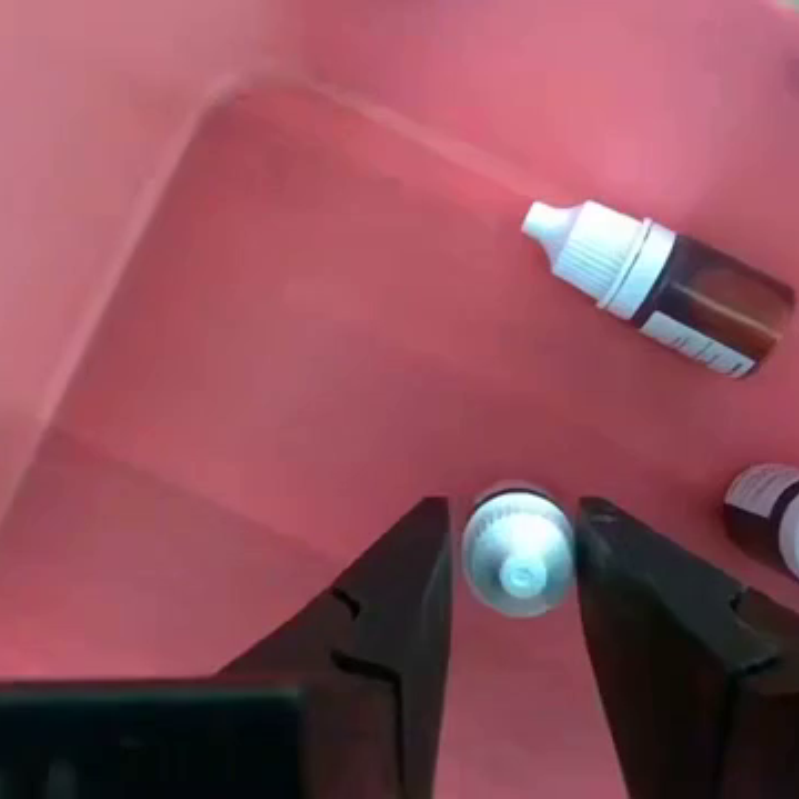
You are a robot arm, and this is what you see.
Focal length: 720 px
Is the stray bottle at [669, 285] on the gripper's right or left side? Right.
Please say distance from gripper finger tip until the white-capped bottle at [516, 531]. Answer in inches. 0.3 in.
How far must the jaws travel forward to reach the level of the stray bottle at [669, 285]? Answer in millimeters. 27 mm.
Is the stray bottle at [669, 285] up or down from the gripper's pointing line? Up.
